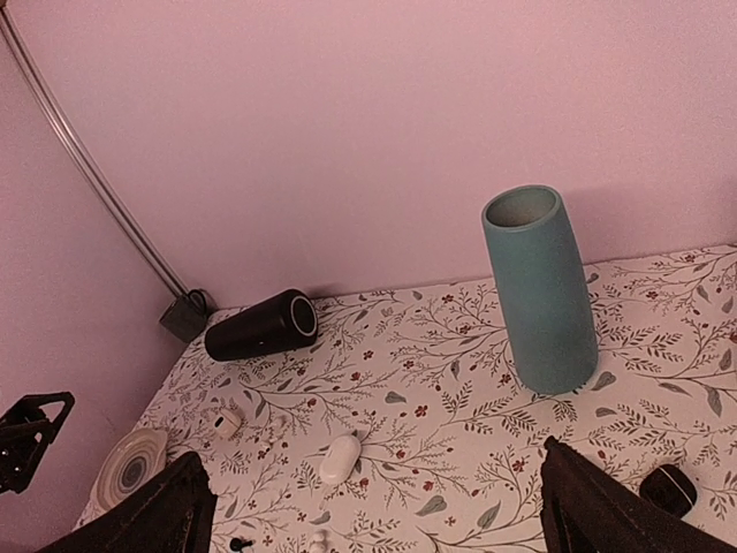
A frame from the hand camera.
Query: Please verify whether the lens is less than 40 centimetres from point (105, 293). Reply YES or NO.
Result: NO
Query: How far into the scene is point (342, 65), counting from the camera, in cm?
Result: Roughly 44.0 centimetres
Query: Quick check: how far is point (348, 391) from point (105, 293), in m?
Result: Roughly 0.610 metres
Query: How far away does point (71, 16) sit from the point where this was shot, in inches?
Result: Roughly 18.5 inches
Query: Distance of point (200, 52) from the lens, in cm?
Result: Roughly 47.8 centimetres
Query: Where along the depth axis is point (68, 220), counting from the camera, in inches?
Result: Roughly 26.5 inches
